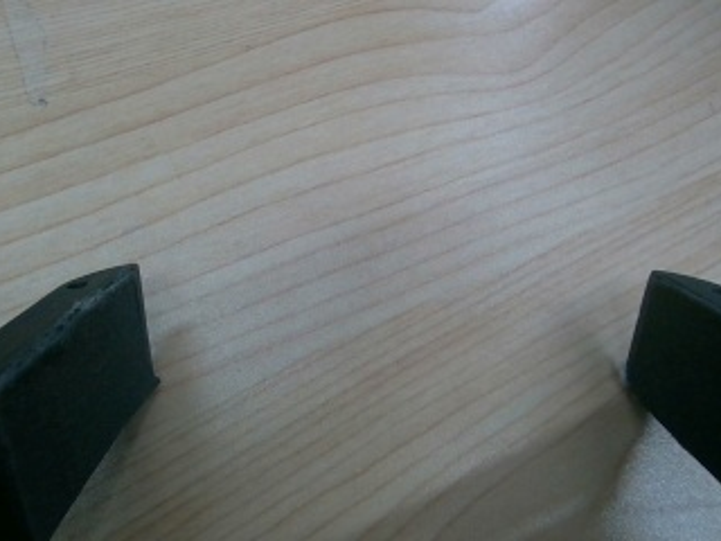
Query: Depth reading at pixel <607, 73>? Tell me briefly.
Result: Close to 13.5 cm.
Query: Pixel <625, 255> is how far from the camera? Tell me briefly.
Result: Roughly 11.5 cm from the viewpoint.
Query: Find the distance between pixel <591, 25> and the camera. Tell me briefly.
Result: 14.1 cm or so.
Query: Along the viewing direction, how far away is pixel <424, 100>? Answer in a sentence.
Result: Its depth is about 12.9 cm.
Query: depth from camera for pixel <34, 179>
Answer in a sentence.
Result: Pixel <34, 179> sits about 11.4 cm away.
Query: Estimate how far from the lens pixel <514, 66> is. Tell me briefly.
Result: Roughly 13.4 cm from the viewpoint.
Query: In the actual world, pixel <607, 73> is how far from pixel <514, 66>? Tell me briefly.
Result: ~2.5 cm
